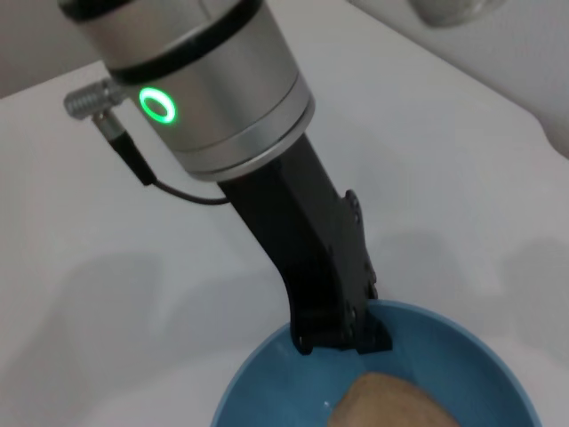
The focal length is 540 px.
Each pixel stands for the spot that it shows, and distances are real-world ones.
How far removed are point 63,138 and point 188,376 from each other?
0.321m

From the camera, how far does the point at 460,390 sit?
0.320 metres

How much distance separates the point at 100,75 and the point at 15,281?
300mm

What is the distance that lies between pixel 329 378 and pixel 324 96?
0.326 meters

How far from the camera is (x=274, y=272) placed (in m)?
0.430

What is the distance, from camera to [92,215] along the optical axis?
0.492 metres

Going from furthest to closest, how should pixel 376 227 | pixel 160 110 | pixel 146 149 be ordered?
pixel 146 149 → pixel 376 227 → pixel 160 110

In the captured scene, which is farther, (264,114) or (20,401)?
(20,401)

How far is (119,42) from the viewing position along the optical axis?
0.199 m

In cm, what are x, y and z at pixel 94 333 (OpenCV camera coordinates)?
(-14.7, 8.9, 40.8)

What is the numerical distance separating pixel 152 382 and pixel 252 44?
0.260 meters

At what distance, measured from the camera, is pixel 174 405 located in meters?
0.364

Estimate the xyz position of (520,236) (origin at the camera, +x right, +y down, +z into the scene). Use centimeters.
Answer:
(18.2, 1.7, 43.0)

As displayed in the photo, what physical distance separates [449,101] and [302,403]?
0.348 metres

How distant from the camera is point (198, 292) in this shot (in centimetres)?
42.4

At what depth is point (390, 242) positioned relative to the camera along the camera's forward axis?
17.20 inches

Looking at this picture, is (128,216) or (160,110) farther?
(128,216)

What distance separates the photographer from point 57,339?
1.337ft

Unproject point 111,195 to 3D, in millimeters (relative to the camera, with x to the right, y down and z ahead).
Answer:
(-167, -18, 506)

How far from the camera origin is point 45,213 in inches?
19.61

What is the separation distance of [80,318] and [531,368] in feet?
1.072

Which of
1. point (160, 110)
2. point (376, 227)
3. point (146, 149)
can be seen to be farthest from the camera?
point (146, 149)

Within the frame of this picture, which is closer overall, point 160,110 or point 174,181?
point 160,110
